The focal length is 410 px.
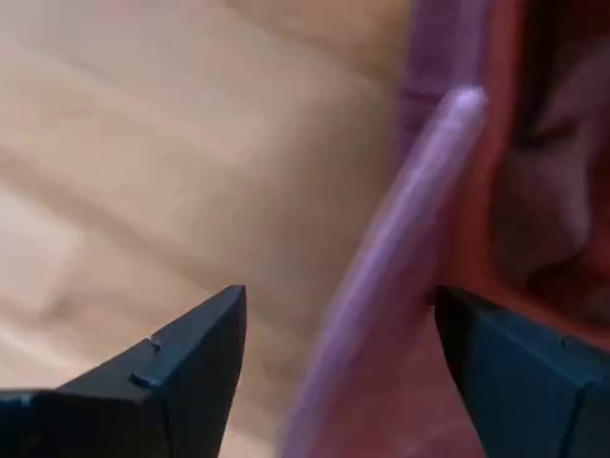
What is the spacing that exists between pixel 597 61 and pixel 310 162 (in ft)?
0.33

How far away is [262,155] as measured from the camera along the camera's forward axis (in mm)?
144

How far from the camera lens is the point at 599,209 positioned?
0.469 feet

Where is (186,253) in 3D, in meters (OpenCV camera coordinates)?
(-0.043, 0.009, 0.149)

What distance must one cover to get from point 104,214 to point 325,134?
0.08 m

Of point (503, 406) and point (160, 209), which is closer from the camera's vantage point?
point (503, 406)

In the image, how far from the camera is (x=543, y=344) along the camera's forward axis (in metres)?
0.07

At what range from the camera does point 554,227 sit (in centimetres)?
14.3

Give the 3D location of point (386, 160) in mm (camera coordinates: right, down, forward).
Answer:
(29, -24, 144)

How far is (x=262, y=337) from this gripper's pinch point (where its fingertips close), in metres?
0.06

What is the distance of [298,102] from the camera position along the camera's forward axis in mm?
141

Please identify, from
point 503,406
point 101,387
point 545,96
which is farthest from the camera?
point 545,96

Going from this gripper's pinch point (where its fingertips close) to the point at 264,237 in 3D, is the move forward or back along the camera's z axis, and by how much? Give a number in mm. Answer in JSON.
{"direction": "forward", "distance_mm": 39}

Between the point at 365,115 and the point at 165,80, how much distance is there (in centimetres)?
6.9

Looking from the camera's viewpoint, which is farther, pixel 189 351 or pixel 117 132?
pixel 117 132

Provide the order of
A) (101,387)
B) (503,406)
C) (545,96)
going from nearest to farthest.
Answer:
(101,387), (503,406), (545,96)

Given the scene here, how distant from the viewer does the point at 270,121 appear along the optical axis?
0.14 m

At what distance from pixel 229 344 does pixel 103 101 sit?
10.3 cm

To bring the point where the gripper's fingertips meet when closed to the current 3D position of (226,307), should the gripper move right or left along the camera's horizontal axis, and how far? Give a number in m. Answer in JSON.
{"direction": "left", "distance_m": 0.028}

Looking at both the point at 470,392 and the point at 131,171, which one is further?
the point at 131,171

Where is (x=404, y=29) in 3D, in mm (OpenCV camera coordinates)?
(33, -67, 137)

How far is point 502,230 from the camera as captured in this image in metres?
0.14

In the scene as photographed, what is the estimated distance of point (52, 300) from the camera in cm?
15.2

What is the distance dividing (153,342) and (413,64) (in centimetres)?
11.9

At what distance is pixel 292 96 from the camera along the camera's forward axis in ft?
0.46

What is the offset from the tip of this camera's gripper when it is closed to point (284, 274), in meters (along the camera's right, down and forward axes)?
(-0.019, -0.003, 0.041)

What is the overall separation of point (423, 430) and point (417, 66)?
0.13 meters
